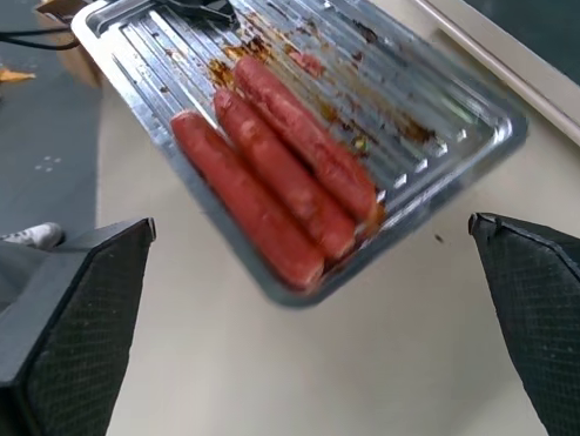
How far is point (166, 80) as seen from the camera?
247 mm

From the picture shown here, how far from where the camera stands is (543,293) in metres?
0.077

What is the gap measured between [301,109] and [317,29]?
81mm

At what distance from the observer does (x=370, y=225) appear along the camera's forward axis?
185 millimetres

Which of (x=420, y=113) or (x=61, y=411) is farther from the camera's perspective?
(x=420, y=113)

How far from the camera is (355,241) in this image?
183 mm

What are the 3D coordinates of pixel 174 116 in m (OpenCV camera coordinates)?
(-0.055, -0.048, 0.219)

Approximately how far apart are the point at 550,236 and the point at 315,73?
0.187 metres

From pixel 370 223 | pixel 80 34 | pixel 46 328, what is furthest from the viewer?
pixel 80 34

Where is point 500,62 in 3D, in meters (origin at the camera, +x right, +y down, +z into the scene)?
(0.127, -0.093, 0.270)

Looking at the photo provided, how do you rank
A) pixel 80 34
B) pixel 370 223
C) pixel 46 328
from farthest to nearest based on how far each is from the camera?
pixel 80 34 > pixel 370 223 > pixel 46 328

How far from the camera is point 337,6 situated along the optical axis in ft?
0.869

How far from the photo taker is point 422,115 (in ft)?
0.724

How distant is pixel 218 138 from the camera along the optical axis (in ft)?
0.697

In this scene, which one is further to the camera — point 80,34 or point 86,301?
point 80,34

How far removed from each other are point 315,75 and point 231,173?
84 mm

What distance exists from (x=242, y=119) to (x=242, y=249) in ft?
0.201

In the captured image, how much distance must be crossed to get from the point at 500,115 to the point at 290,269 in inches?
4.80

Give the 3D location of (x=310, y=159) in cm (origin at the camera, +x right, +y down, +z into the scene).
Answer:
(0.9, -2.5, 19.4)

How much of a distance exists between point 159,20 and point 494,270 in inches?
9.90

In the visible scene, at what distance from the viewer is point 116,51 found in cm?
25.9

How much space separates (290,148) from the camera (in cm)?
20.1
